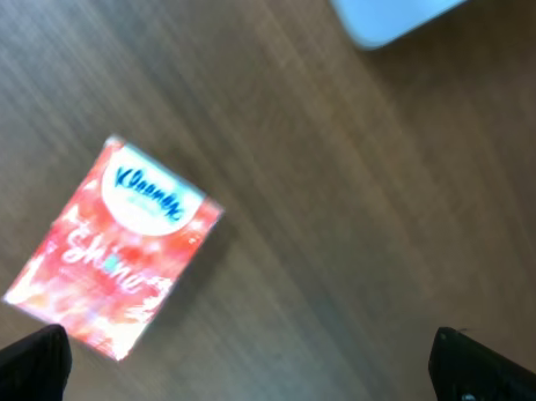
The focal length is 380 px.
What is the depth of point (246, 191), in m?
0.18
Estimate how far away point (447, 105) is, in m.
0.20
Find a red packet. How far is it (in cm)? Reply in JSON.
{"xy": [131, 227], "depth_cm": 14.2}
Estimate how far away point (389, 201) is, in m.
0.20
